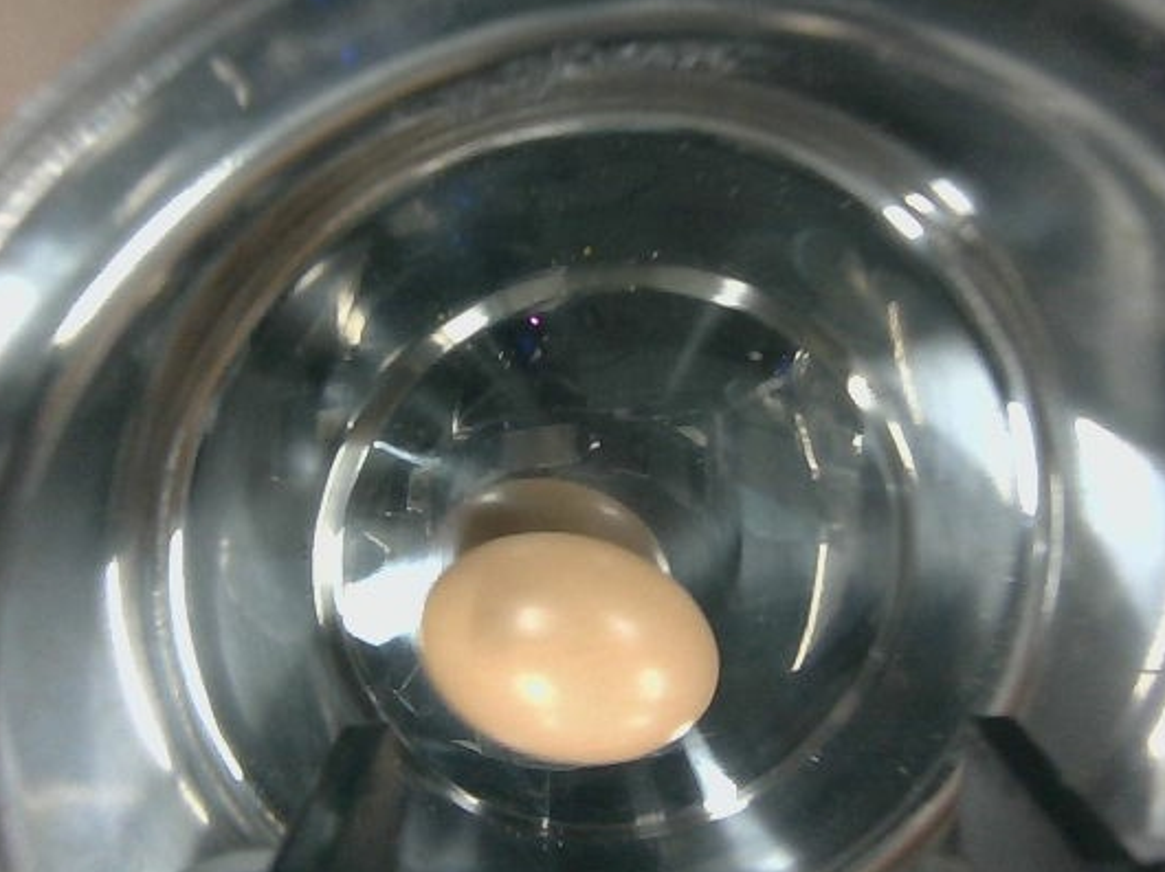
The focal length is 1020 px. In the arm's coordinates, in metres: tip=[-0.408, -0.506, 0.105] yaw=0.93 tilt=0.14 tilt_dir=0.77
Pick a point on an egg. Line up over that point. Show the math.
Egg: at (566, 649)
Going straight down, the gripper lands at: (637, 675)
Error right in the picture ≈ -0.013 m
Error up in the picture ≈ 0.006 m
Picture right, in the arm's axes = (cos(yaw), sin(yaw)) = (cos(0.93), sin(0.93)) = (0.598, 0.802)
Picture up, in the arm's axes = (-sin(yaw), cos(yaw)) = (-0.802, 0.598)
Move = error right × picture right + error up × picture up = -0.013 × (0.598, 0.802) + 0.006 × (-0.802, 0.598) = (-0.013, -0.007) m
Goal = tip + move = (-0.408, -0.506) + (-0.013, -0.007) = (-0.421, -0.513) m
Distance to move = √((-0.013)² + (-0.007)²) = 0.015 m
Lined up before moving (within 0.02 m)? 0.015 < 0.02, so yes
